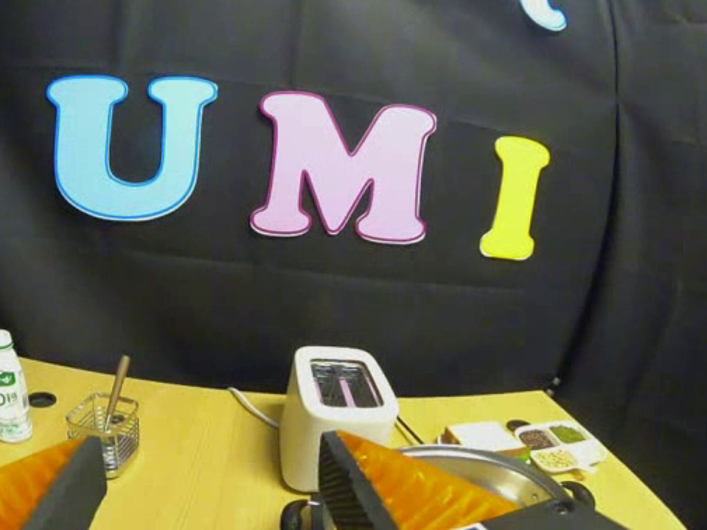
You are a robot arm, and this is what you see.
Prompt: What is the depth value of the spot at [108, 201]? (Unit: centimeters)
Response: 77 cm

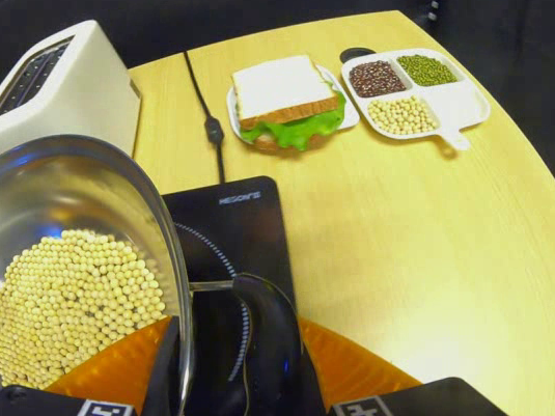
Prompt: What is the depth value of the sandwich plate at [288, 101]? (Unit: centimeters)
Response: 32 cm

